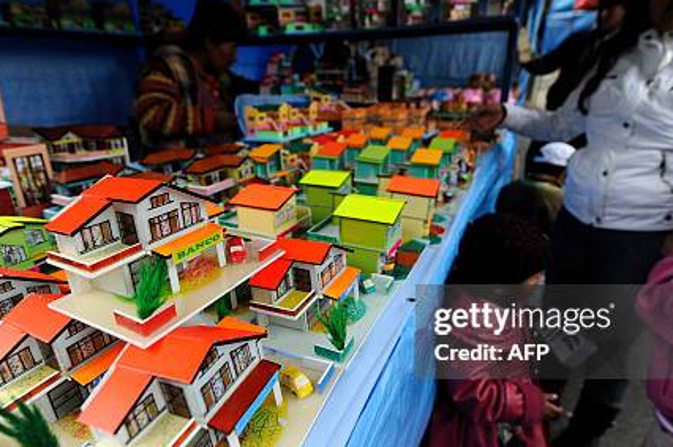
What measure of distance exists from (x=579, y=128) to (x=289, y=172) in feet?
5.07

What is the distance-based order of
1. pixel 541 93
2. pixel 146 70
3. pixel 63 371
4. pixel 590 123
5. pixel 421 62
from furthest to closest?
pixel 541 93 > pixel 421 62 > pixel 146 70 > pixel 590 123 > pixel 63 371

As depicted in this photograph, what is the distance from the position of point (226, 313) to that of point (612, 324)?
1751 mm

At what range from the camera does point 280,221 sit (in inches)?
52.1

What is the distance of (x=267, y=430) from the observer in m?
0.79

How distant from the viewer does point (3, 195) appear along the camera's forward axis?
1456 mm

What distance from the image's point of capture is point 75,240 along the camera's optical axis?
72cm

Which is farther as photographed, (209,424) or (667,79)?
(667,79)

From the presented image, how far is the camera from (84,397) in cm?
84

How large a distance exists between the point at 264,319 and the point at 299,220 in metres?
0.49

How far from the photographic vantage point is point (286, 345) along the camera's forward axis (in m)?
1.02

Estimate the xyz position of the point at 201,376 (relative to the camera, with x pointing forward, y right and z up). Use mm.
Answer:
(670, -238, -269)

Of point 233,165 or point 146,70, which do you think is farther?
point 146,70

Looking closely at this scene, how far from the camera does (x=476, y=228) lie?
168 centimetres

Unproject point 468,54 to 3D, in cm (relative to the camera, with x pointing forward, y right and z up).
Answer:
(412, 138, 178)

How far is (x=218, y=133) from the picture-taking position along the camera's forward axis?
2.89 meters

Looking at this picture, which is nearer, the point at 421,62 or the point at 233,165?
the point at 233,165

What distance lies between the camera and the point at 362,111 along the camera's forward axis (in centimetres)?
281

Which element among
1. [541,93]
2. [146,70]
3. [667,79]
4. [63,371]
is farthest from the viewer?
[541,93]

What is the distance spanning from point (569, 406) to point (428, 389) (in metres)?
1.35

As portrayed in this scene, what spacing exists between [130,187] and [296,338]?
568 mm

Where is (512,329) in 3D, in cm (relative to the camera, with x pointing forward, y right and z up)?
(129, 58, -35)

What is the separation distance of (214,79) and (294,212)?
203 cm
